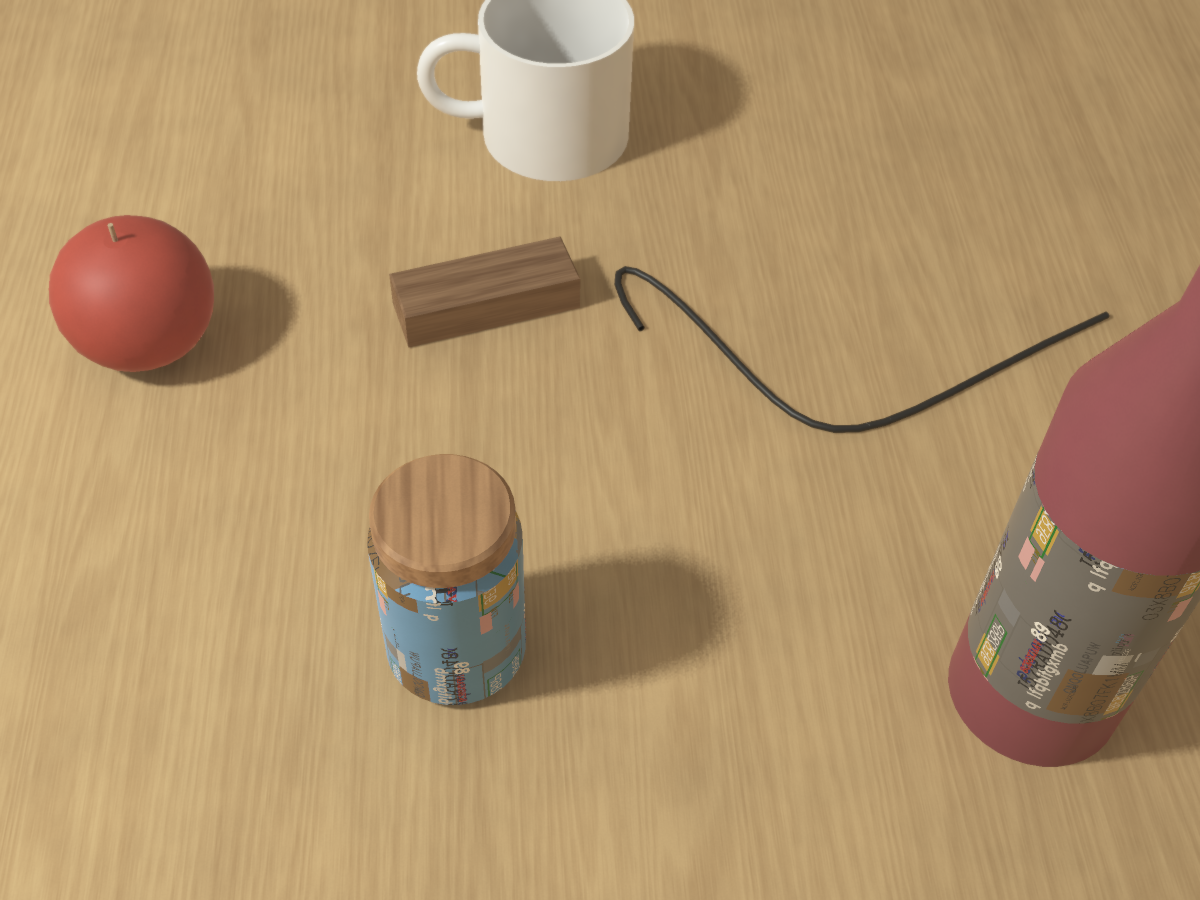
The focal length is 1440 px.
please estimate depth for the point at [87, 592]
[1] 101.8 cm
[2] 66.7 cm
-> 2
distance camera the mug at pixel [546, 99]
[1] 150.3 cm
[2] 80.4 cm
-> 2
Give me the difference in range between the block at pixel [485, 291] and the jar at pixel [448, 577], the first being farther.
[1] 44.3 cm
[2] 20.4 cm
-> 2
